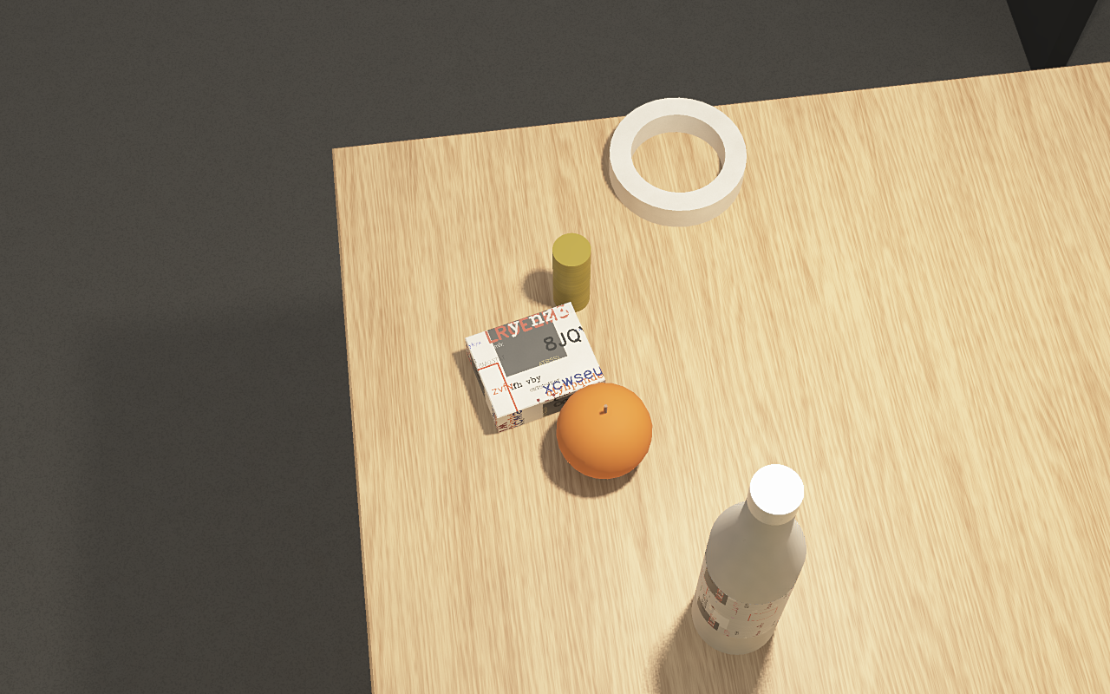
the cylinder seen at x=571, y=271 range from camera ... 1066 millimetres
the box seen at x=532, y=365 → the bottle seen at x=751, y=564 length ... 275 millimetres
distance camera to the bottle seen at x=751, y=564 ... 859 millimetres
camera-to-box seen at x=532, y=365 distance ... 1071 millimetres
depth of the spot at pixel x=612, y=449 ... 1010 millimetres
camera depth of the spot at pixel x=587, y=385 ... 1044 millimetres
